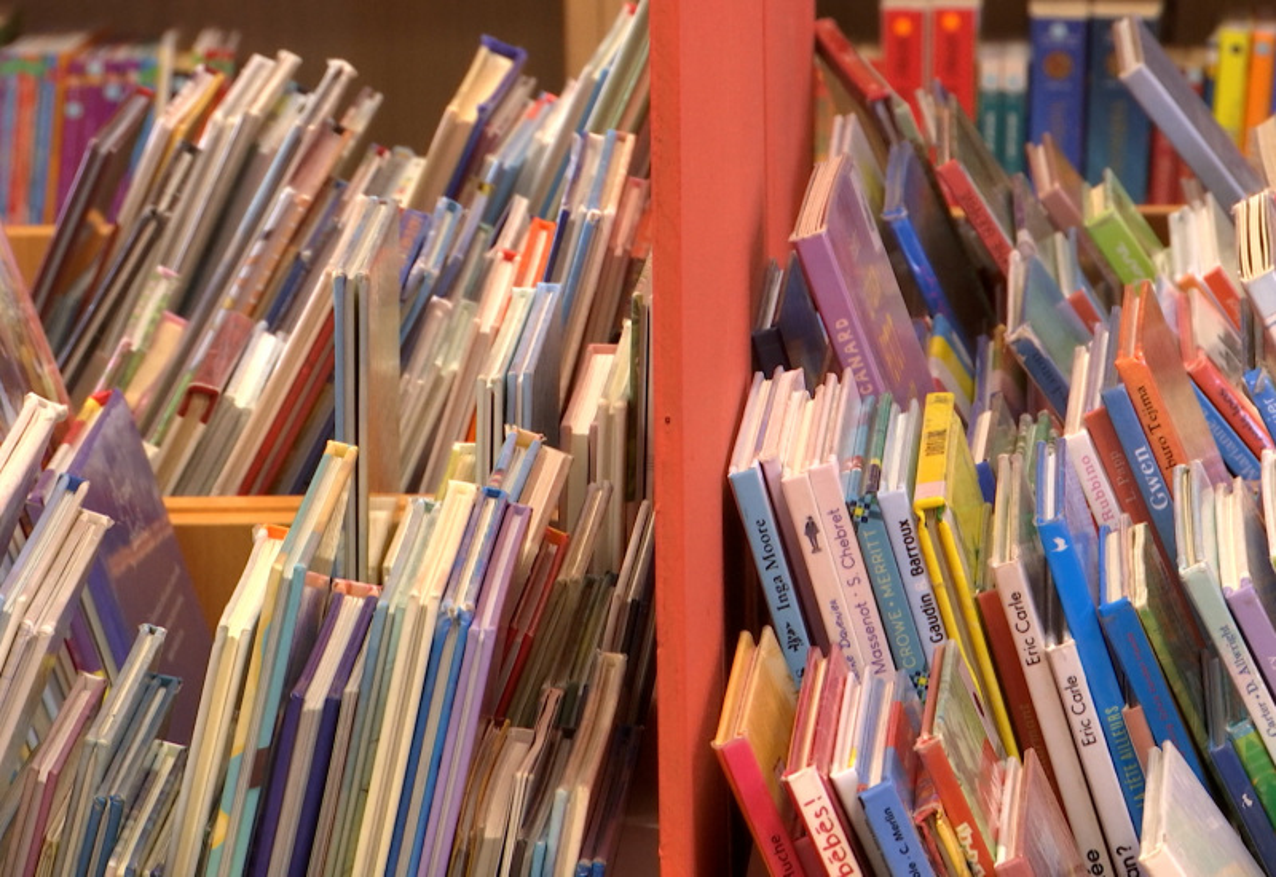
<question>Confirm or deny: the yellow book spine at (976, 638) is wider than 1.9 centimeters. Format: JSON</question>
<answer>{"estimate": false}</answer>
